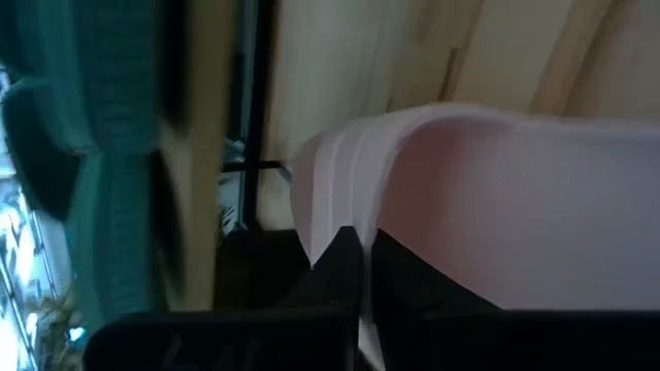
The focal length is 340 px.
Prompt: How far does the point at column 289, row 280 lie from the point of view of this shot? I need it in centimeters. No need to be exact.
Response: 31 centimeters.

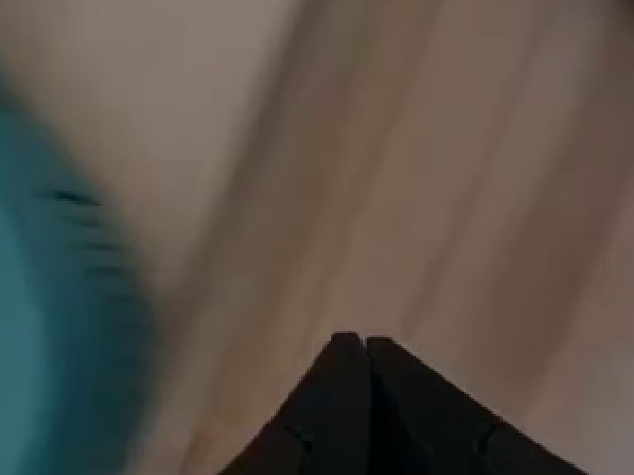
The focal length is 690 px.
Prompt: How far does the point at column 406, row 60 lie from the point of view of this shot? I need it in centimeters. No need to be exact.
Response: 26 centimeters.

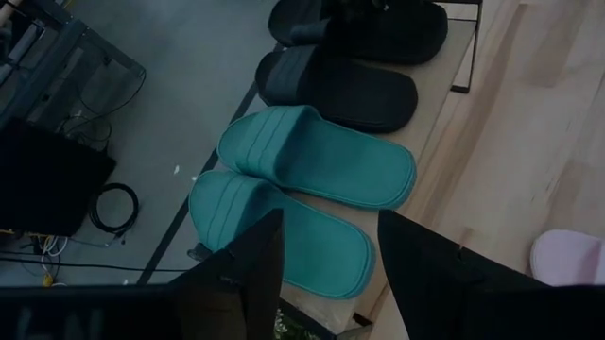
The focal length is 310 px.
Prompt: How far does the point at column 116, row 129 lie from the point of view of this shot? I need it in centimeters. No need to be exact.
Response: 228 centimeters.

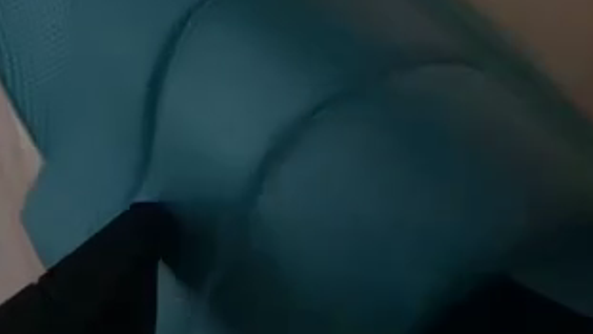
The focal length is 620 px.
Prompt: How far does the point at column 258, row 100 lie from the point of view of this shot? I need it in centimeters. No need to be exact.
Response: 9 centimeters.

